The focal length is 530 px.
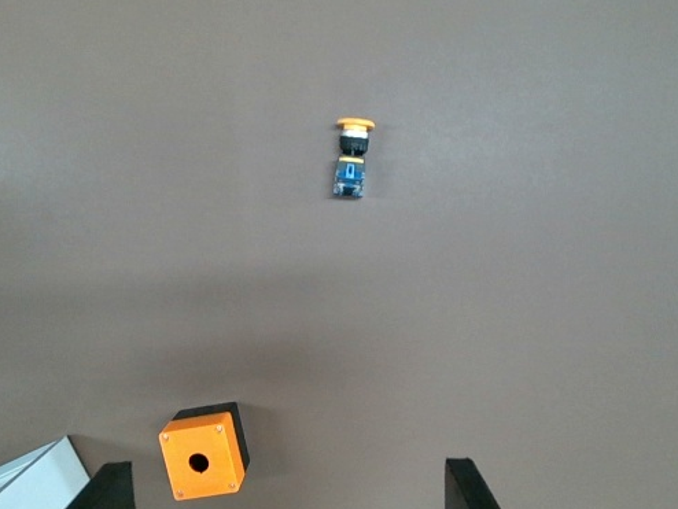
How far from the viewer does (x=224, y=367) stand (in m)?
0.593

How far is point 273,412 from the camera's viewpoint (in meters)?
0.596

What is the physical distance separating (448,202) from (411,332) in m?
0.146

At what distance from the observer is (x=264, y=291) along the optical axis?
58.2cm

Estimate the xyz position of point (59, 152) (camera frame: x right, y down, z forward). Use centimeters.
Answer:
(-30.6, -11.1, 57.4)

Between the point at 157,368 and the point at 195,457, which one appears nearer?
the point at 195,457

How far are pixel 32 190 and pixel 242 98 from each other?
10.09 inches

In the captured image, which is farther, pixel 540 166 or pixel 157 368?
pixel 157 368

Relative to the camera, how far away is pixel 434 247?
0.571 metres

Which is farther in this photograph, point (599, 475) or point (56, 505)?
point (599, 475)

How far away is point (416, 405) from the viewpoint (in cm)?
59.0

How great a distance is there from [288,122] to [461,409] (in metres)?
0.365

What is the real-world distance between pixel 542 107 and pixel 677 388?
1.107 feet

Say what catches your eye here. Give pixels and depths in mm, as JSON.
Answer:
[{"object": "orange box", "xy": [205, 450], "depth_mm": 541}]

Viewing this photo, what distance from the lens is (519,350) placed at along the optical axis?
1.900 ft

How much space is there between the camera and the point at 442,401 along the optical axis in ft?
1.929

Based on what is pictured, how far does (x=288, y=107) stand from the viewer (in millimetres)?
562

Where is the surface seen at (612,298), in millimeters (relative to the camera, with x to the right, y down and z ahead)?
(292, 47, 570)
